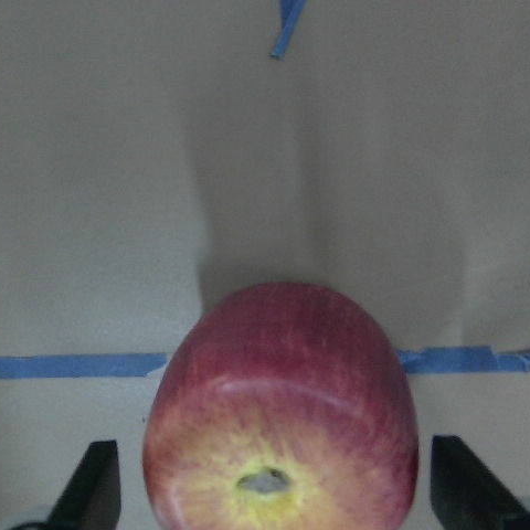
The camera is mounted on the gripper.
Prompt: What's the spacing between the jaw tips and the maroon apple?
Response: About 1.9 inches

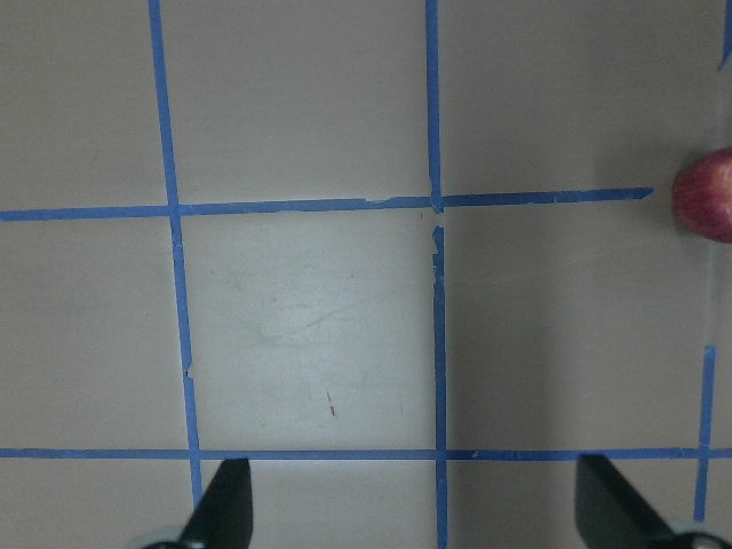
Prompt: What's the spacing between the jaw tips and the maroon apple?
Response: About 14.9 inches

